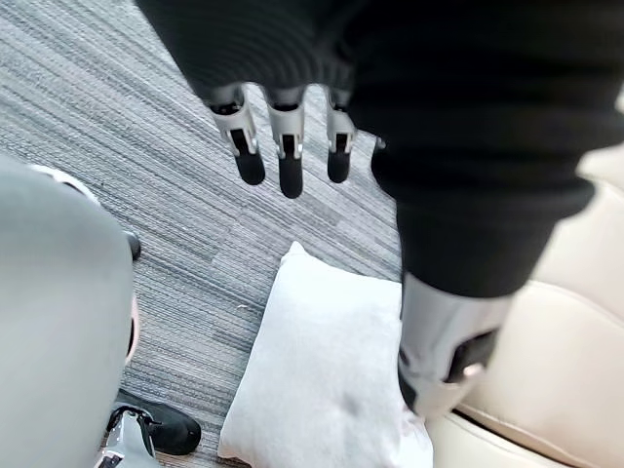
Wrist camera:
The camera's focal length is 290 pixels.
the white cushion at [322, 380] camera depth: 397 mm
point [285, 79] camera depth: 77 mm
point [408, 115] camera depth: 57 mm
